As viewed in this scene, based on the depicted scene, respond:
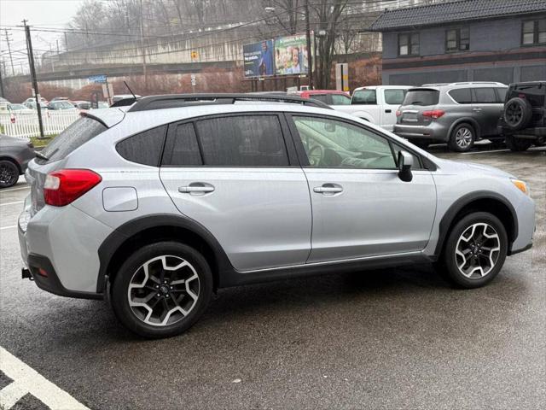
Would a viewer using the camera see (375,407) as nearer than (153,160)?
Yes

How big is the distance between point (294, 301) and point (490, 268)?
175cm

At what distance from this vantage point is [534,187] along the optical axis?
9.70m

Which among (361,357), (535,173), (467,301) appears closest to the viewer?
(361,357)

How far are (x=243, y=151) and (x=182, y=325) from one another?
52.0 inches

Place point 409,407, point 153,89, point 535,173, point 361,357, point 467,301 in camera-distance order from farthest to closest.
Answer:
point 153,89
point 535,173
point 467,301
point 361,357
point 409,407

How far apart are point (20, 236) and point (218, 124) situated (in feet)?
5.51

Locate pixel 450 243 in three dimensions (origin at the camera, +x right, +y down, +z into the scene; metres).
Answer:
(1.49, 0.32, 4.70)

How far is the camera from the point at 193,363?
356 cm

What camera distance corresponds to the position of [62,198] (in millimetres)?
3607

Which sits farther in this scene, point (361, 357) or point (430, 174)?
point (430, 174)

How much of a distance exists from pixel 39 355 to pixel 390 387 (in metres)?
2.29

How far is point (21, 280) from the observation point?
5.35 m

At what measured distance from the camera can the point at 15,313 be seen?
4.50 meters

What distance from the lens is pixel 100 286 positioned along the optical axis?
3693 millimetres

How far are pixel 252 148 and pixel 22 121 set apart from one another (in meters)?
24.1

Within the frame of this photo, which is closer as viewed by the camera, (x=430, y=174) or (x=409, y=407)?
(x=409, y=407)

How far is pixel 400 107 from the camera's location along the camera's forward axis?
15570 mm

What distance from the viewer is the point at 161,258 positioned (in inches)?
150

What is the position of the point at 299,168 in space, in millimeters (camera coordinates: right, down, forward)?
(196, -273, 4191)

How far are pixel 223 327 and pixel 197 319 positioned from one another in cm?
23

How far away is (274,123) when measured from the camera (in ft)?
13.9

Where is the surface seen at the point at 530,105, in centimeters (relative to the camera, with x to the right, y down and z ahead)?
(623, -241, 1349)
